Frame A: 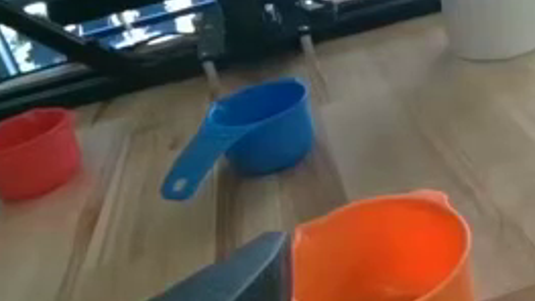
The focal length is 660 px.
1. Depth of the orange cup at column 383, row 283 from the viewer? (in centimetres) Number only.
33
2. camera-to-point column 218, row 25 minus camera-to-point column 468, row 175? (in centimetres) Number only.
33
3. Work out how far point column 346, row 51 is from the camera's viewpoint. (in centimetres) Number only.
69
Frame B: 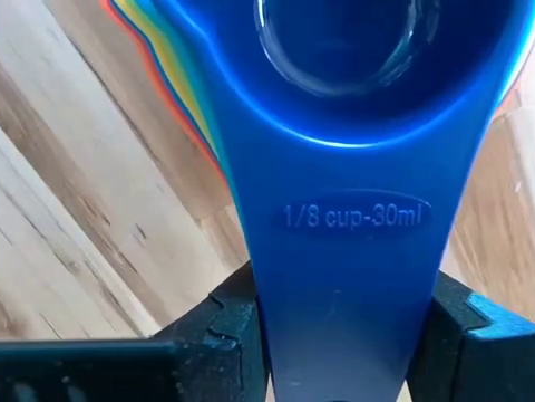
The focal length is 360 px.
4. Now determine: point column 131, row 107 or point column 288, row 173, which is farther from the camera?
point column 131, row 107
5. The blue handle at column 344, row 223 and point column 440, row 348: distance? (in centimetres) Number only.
3
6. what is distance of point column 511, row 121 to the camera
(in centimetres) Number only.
13
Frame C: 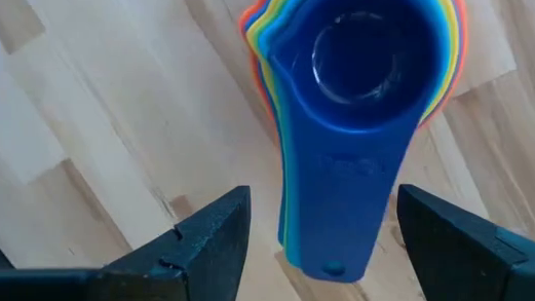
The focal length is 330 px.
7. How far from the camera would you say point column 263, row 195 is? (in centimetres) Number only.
21
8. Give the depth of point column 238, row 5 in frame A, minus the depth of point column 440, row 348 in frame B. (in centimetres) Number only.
65
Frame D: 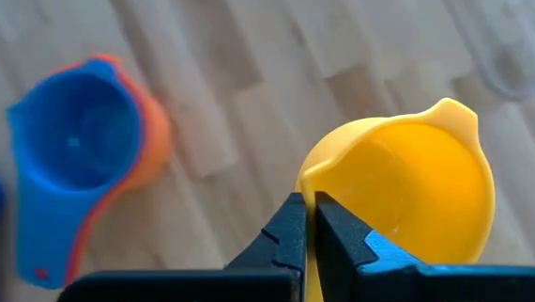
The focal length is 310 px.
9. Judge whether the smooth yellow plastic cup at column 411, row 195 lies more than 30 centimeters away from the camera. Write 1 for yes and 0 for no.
0
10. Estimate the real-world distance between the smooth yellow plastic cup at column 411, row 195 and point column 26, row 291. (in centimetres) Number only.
29
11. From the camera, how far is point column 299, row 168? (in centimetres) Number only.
24
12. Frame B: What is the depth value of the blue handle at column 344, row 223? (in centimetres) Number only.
7
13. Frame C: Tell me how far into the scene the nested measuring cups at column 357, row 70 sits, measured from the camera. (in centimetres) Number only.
12
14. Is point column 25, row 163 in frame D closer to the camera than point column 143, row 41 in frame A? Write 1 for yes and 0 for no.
1
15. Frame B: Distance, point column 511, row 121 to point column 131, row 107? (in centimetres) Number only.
14
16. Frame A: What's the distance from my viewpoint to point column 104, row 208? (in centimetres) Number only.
53
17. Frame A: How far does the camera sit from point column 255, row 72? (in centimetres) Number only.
71
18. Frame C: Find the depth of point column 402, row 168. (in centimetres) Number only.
19
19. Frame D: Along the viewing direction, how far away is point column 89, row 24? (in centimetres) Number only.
25
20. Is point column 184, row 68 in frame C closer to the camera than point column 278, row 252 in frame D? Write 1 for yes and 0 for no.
0
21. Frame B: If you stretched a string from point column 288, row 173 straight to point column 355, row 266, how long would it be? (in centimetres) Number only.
2
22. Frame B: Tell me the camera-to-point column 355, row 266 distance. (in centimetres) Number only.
7
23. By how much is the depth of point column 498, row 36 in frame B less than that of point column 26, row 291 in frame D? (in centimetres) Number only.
18
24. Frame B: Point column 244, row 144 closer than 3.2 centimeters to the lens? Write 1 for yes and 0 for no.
0
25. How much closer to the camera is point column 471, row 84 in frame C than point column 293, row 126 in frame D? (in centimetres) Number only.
7
